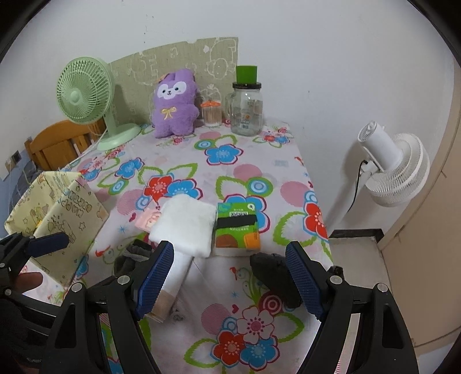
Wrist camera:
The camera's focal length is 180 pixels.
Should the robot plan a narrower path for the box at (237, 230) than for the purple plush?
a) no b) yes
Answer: b)
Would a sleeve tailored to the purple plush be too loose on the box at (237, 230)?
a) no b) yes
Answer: b)
